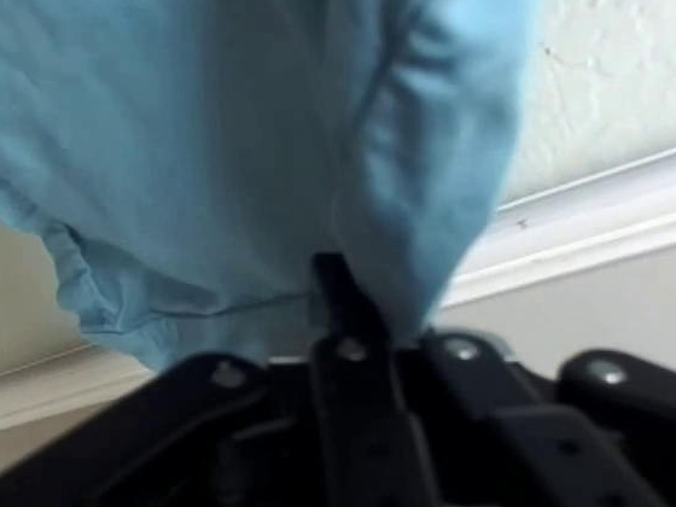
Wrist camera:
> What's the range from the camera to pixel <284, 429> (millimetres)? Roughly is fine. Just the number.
123
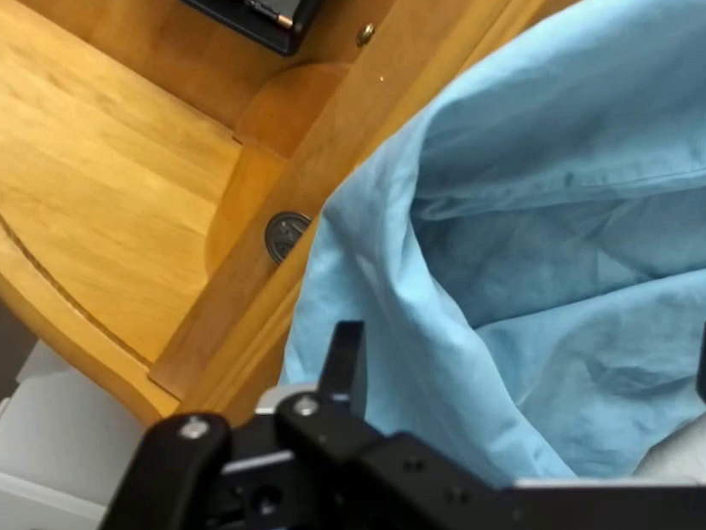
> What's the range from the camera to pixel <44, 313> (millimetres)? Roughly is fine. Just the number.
404
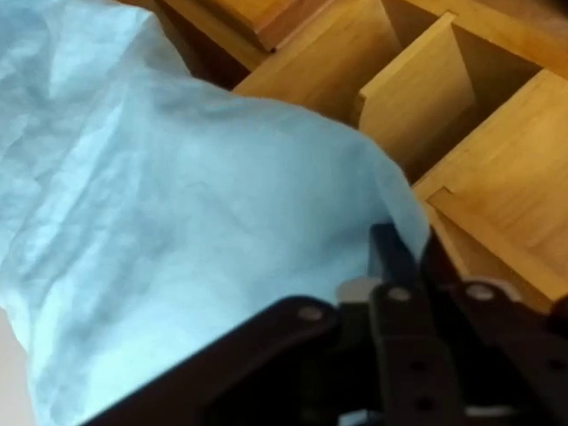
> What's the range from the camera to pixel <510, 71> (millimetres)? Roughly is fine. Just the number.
327
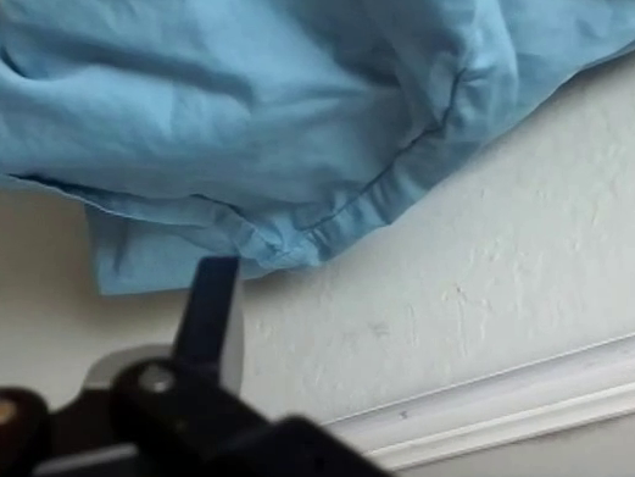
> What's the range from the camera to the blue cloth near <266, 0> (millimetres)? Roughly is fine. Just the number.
290
